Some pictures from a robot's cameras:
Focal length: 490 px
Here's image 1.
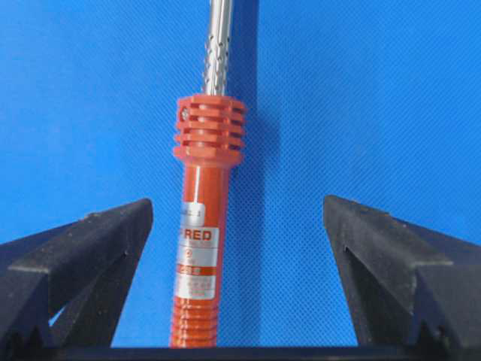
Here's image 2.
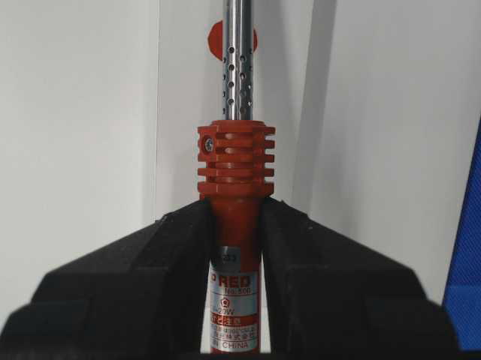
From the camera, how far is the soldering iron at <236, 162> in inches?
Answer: The range from the camera to the soldering iron at <236, 162> is 5.7 inches.
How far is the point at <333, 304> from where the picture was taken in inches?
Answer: The camera is separated from the point at <333, 304> by 2.9 inches.
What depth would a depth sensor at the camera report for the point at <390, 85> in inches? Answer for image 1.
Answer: The z-distance from the camera to the point at <390, 85> is 7.2 inches.
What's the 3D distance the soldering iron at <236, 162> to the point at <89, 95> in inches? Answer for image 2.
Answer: The distance from the soldering iron at <236, 162> to the point at <89, 95> is 3.6 inches.
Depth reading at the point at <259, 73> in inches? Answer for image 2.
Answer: The point at <259, 73> sits 7.4 inches from the camera.
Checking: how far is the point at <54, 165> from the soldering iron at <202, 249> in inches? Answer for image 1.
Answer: The vector from the point at <54, 165> to the soldering iron at <202, 249> has a length of 3.3 inches.
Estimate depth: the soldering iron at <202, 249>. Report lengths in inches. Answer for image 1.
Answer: The soldering iron at <202, 249> appears at a camera distance of 6.6 inches.
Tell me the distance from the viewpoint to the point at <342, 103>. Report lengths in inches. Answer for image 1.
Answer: The camera sees the point at <342, 103> at a depth of 7.3 inches.
